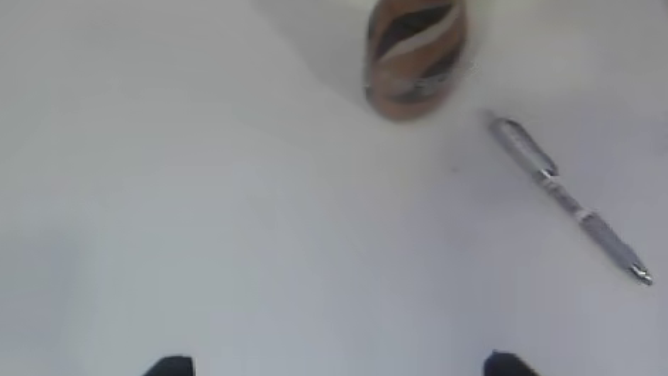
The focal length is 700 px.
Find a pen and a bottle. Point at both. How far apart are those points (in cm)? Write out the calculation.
Pen: pixel (511, 134), depth ≈ 44.4 cm
Bottle: pixel (419, 23), depth ≈ 34.9 cm
Gap in the image plane ≈ 8.4 cm
Depth gap = 44.4 - 34.9 = 9.5 cm
Total distance = √(gap in the image plane² + depth gap²) = √(8.4² + 9.5²) = 12.7 cm
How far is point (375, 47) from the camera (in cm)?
38.4
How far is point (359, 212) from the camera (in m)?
0.443
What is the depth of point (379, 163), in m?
0.451
